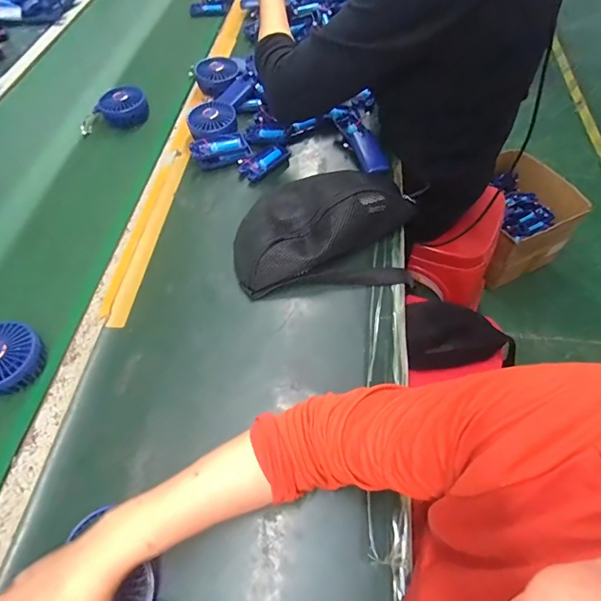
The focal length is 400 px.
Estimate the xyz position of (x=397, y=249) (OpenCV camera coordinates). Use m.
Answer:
(0.145, -0.076, 0.599)

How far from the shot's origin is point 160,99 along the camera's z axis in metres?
0.795

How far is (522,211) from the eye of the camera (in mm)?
1314

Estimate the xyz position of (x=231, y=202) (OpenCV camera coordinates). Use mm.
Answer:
(-108, -155, 627)

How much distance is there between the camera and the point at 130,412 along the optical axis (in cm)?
47.6

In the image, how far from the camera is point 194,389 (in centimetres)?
50.7

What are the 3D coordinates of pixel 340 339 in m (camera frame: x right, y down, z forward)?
(0.054, 0.052, 0.530)

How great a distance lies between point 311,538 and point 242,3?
1.081 meters

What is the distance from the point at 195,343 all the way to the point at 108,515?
8.74 inches

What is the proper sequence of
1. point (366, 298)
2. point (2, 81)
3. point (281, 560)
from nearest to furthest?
point (281, 560)
point (366, 298)
point (2, 81)

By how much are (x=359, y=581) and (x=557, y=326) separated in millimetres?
1400

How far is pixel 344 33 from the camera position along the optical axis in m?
0.493

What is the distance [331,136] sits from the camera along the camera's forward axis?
2.351 feet

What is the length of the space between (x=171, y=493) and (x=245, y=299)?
10.61 inches

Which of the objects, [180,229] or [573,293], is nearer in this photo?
[180,229]

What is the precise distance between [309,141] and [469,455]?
0.614 m

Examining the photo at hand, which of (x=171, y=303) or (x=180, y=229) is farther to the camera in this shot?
(x=180, y=229)

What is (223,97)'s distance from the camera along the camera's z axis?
74.1 cm

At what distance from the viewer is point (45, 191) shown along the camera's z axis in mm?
630

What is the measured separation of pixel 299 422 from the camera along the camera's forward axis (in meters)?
0.392

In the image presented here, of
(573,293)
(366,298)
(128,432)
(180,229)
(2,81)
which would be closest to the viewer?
(128,432)

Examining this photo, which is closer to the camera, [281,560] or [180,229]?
[281,560]

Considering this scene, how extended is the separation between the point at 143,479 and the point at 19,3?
1.158 m
